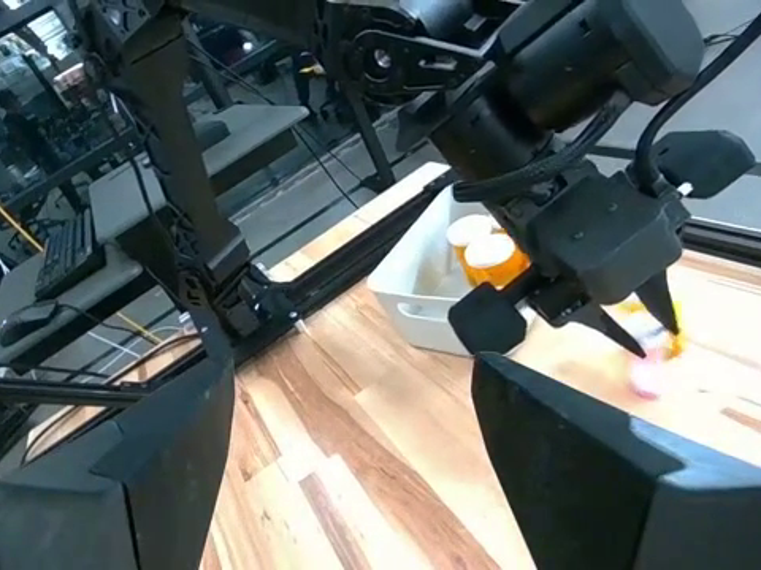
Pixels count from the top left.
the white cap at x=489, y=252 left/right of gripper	Right.
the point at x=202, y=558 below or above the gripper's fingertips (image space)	Below.
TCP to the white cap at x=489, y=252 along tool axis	0.37 m.
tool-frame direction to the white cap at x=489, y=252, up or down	Down.
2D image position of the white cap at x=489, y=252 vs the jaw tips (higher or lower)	Higher.
